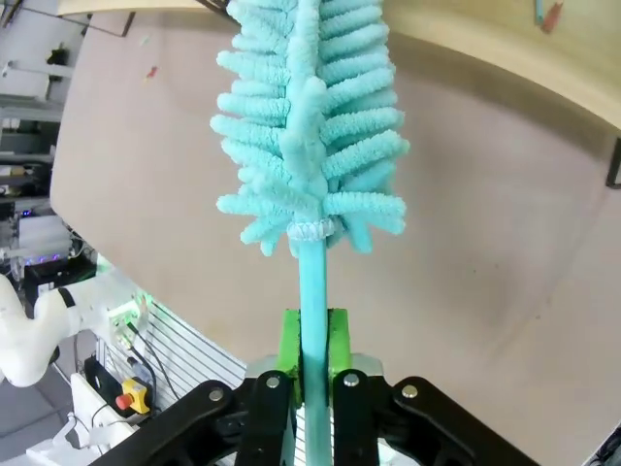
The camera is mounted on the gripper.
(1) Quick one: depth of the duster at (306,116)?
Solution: 104 millimetres
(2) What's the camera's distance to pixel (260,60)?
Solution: 112 millimetres
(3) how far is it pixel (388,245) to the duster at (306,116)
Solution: 312 millimetres
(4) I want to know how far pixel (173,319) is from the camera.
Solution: 761 millimetres
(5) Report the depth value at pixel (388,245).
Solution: 399 millimetres
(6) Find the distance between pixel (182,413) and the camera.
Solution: 86 millimetres
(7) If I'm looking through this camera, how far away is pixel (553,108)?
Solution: 298 millimetres
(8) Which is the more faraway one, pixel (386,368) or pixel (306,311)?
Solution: Pixel (386,368)
